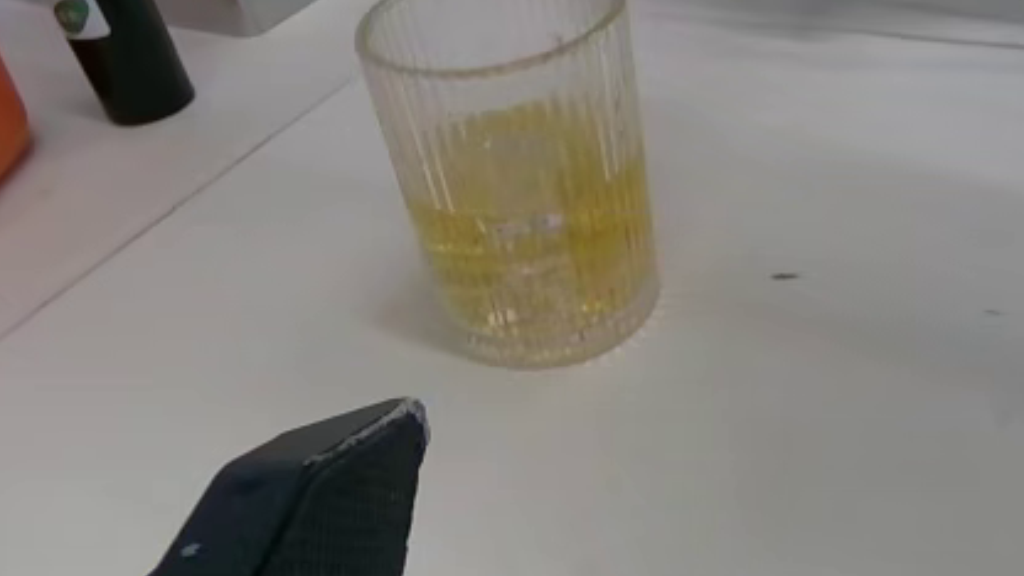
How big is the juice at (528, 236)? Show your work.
Actual span ≈ 6.1 cm
Endpoints: (429, 259), (647, 210)
Span in the image = √((647 − 429)² + (259 − 210)²) = 223 px
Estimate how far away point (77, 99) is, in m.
0.44
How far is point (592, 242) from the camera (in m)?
0.26
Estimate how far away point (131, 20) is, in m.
0.39
